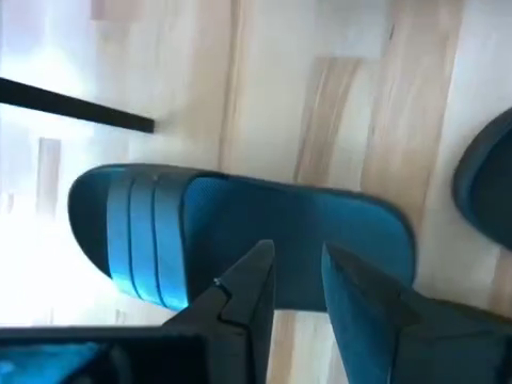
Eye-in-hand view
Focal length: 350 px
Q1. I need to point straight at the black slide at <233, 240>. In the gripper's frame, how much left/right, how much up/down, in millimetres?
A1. Left: 34 millimetres and down: 52 millimetres.

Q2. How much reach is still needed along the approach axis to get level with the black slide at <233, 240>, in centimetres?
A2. 11.1 centimetres.

